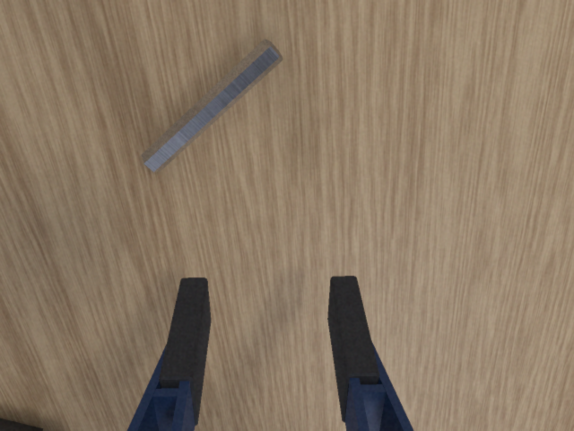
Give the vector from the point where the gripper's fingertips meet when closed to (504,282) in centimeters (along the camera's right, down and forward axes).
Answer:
(8.8, 0.1, 4.4)

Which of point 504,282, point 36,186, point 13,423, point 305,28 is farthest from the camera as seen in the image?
point 13,423

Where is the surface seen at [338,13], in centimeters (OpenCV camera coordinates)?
(1.4, -5.6, 14.5)

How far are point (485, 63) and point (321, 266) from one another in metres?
0.087

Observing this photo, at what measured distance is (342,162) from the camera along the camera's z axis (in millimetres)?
169

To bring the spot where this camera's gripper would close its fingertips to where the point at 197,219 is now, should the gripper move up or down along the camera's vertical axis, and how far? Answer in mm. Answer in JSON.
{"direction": "up", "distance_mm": 23}

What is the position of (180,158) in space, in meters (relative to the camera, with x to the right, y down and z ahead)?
(-0.034, -0.018, 0.167)

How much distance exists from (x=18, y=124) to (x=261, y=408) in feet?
0.496

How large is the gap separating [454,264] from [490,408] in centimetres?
8.7

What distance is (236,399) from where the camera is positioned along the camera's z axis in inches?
8.95

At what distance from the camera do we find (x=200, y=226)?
180mm

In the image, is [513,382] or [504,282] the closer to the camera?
[504,282]

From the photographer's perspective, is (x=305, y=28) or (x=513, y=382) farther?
(x=513, y=382)

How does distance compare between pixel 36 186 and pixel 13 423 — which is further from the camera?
pixel 13 423

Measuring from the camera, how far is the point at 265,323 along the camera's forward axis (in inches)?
8.06

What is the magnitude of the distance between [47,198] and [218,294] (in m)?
0.068

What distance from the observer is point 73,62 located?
0.150m

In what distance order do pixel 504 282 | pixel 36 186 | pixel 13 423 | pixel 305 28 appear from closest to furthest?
pixel 305 28
pixel 36 186
pixel 504 282
pixel 13 423

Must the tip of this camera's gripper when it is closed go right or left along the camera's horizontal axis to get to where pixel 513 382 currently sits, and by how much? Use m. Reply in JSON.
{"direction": "right", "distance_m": 0.104}

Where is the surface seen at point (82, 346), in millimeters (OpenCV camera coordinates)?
(-81, 52, 208)

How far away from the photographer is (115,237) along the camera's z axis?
0.181 meters

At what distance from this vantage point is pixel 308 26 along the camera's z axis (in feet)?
0.481

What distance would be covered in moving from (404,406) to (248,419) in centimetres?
7.0

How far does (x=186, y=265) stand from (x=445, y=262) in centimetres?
9.4

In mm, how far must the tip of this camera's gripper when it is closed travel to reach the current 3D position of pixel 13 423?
148

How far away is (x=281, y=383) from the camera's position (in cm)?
22.3

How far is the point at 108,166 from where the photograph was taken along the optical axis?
0.167 m
